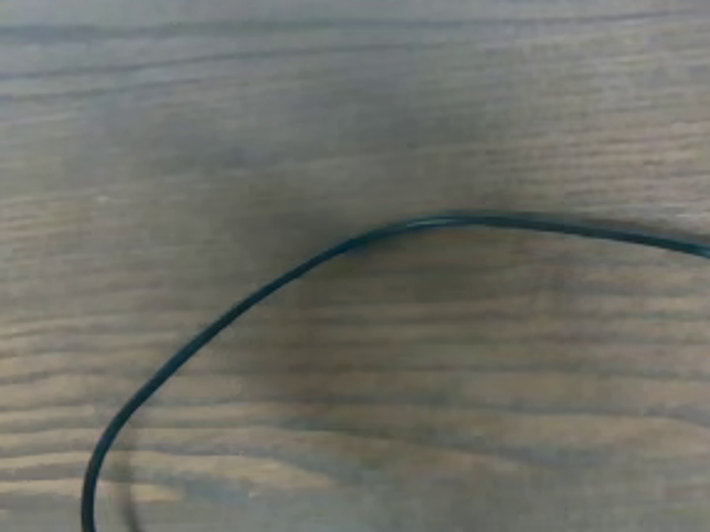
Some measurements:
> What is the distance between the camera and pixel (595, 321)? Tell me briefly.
About 31.3 cm from the camera.
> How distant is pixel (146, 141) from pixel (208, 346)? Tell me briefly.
I get 10.5 cm.
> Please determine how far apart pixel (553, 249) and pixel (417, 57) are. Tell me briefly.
Roughly 11.0 cm.
